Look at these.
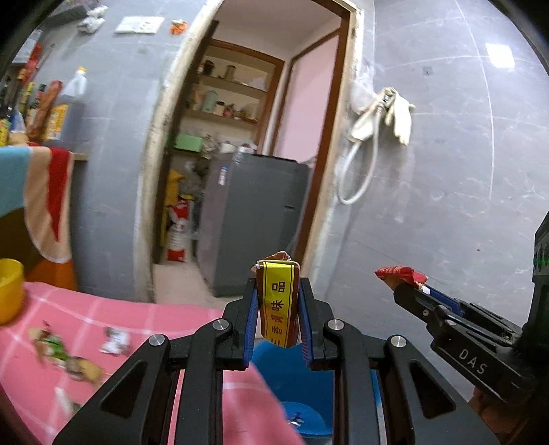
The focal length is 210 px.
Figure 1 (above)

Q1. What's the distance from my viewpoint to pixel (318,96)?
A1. 122.5cm

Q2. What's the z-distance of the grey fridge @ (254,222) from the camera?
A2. 114.7cm

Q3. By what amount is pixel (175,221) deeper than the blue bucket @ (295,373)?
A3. 99.1cm

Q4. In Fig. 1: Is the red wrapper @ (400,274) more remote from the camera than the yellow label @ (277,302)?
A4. yes

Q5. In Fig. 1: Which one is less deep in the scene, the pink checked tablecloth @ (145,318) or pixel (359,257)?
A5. the pink checked tablecloth @ (145,318)

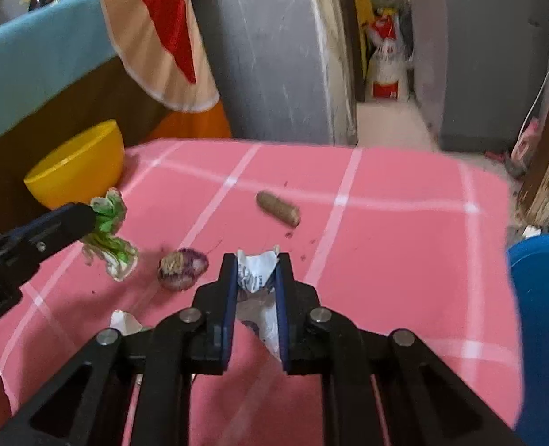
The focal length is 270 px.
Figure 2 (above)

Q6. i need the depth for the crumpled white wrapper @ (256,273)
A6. 11.2cm

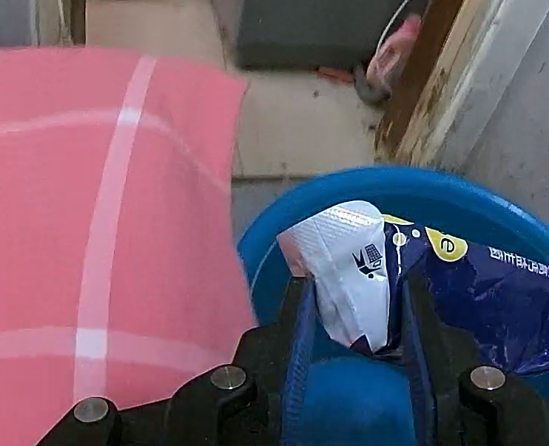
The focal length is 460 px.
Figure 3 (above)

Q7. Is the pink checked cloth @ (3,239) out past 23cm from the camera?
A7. no

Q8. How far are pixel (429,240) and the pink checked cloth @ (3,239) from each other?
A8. 14.4cm

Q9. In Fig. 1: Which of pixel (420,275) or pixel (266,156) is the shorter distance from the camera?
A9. pixel (420,275)

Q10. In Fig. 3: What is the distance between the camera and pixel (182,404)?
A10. 7.4cm

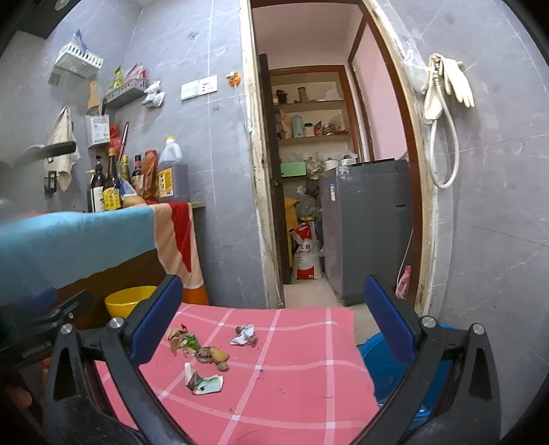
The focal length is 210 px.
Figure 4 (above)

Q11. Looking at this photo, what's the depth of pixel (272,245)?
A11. 81.0cm

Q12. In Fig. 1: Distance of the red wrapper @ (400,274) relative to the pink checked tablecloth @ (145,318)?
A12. 34.1cm

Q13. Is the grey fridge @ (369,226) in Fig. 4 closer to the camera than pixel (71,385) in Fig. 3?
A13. no

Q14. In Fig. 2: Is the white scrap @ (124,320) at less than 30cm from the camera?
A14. yes

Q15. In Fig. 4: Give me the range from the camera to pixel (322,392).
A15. 17.8cm

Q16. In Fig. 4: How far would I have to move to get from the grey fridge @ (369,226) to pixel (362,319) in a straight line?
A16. 52.9cm

